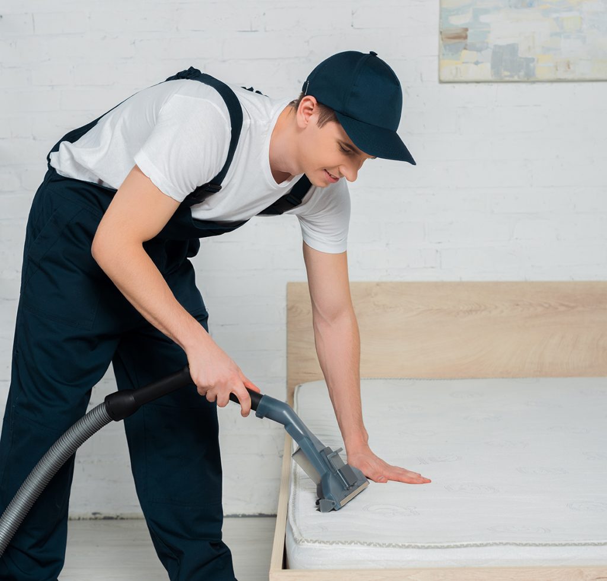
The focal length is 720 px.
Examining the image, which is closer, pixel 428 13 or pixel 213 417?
pixel 213 417

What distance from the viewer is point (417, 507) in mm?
1312

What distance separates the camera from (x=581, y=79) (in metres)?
2.28

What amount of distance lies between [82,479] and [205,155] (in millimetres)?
1747

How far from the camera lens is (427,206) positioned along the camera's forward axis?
237 cm

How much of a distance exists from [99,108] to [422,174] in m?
1.07

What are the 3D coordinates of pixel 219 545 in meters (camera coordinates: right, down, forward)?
(-0.19, 0.57, 1.60)

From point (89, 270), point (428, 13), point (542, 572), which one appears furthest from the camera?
point (428, 13)

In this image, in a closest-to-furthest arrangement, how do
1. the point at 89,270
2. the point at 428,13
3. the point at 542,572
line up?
the point at 542,572 < the point at 89,270 < the point at 428,13

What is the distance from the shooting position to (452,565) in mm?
1152

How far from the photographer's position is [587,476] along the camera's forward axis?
1.49 meters

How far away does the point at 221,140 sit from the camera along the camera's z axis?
4.01ft

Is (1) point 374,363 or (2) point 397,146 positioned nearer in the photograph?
(2) point 397,146

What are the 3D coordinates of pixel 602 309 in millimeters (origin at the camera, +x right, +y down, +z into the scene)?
(982, 63, 2367)

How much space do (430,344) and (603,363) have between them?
1.89ft

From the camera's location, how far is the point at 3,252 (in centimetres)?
240

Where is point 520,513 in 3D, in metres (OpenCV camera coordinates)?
(0.39, 0.40, 1.30)

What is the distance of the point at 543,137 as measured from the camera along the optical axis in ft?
7.64

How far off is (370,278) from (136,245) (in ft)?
4.39

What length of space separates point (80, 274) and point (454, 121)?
140 cm

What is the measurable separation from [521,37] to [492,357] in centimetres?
102

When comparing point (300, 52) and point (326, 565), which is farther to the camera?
point (300, 52)

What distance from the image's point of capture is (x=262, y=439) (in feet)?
8.25
